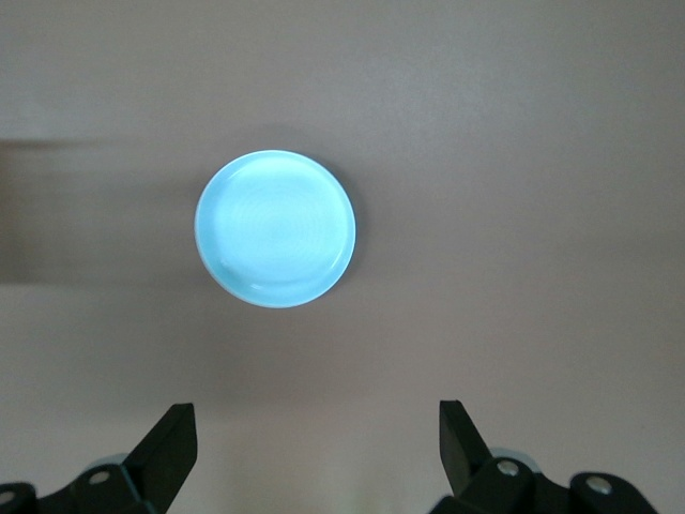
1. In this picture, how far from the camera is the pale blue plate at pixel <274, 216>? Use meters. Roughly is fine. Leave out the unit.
0.49
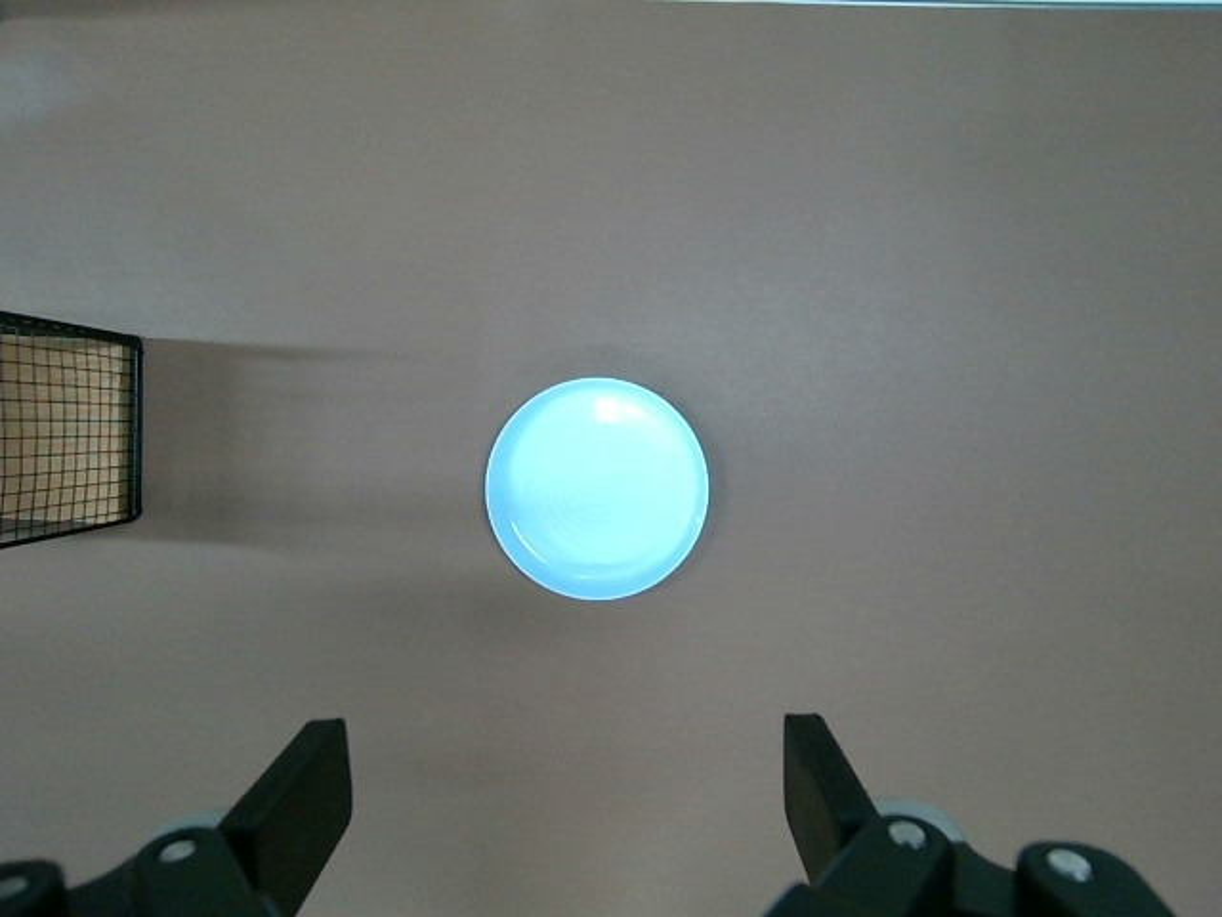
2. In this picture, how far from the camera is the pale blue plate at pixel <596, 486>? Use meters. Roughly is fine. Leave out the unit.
0.63
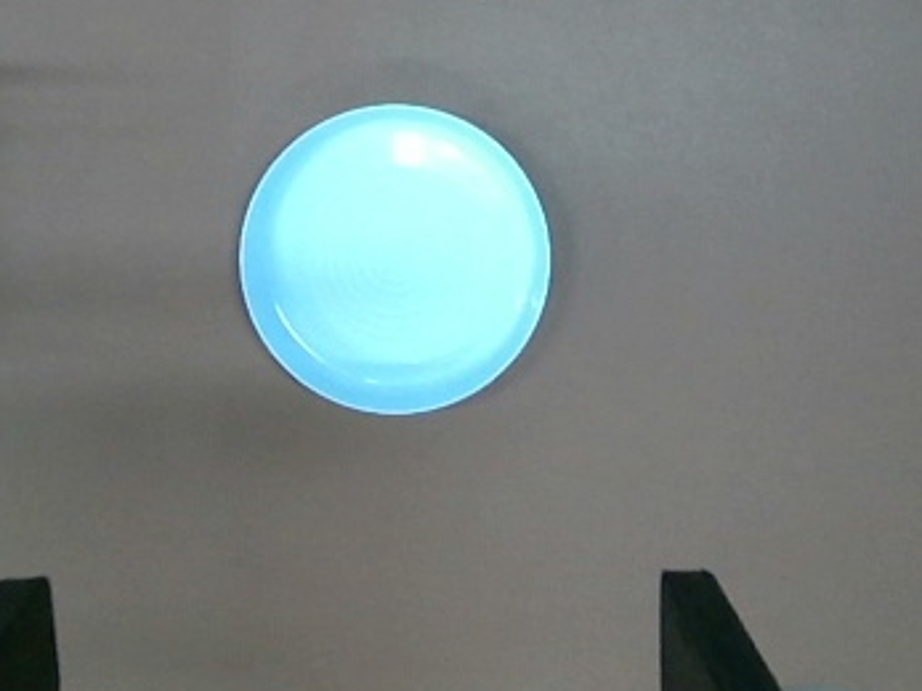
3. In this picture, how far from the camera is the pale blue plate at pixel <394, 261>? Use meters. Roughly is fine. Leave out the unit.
0.63
